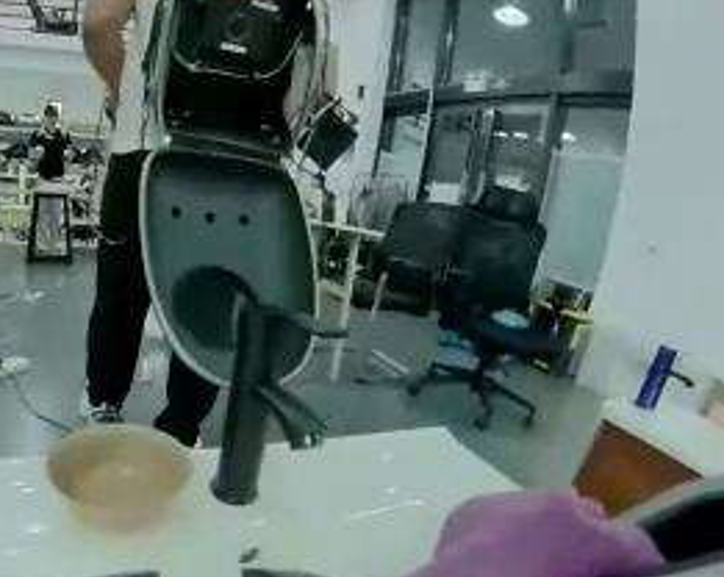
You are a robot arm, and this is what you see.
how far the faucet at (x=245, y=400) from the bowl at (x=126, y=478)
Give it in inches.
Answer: 4.8 in
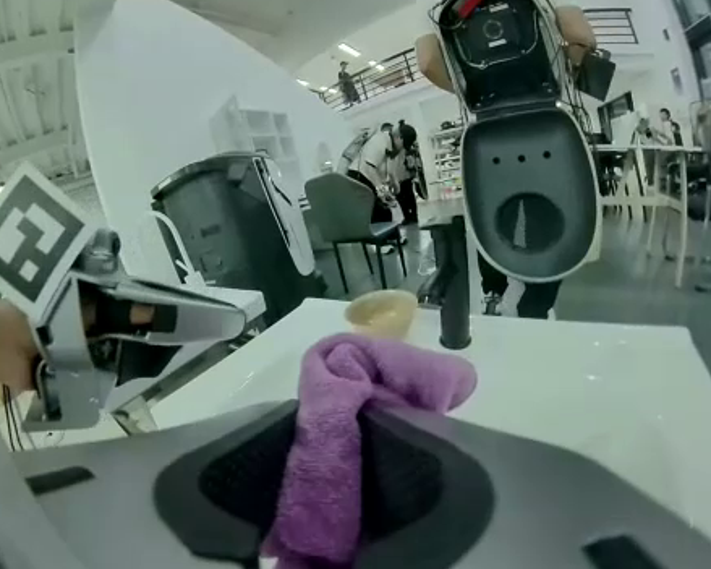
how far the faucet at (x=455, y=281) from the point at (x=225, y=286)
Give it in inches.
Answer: 41.6 in
